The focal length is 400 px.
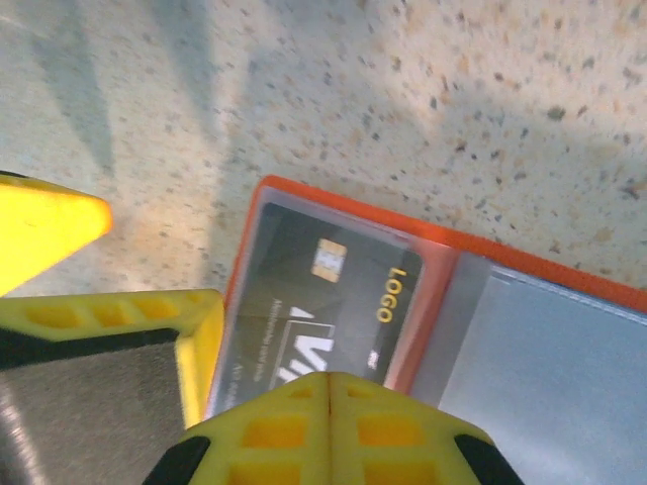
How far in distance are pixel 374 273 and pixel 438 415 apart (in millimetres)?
52

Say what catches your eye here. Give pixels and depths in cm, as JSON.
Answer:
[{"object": "holder", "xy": [437, 272], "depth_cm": 10.8}]

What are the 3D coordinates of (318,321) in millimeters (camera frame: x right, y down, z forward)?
(-2, 24, 125)

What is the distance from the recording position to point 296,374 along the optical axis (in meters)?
0.128

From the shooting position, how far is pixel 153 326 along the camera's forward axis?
9.2 cm

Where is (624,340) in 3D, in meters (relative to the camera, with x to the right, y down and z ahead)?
(0.066, 0.021, 0.087)

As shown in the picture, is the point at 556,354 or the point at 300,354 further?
the point at 300,354

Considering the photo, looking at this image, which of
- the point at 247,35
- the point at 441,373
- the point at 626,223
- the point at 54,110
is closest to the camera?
the point at 626,223

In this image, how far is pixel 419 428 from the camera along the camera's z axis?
67mm

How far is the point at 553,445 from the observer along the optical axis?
0.095m

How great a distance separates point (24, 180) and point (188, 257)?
79 mm

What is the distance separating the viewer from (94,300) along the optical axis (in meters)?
0.094

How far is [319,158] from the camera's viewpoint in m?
0.131

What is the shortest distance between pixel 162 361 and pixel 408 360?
0.065 metres

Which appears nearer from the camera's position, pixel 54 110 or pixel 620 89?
pixel 620 89

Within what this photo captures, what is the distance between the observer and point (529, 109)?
0.320ft

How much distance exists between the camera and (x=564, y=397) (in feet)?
0.307

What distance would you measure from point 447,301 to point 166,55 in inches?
6.30
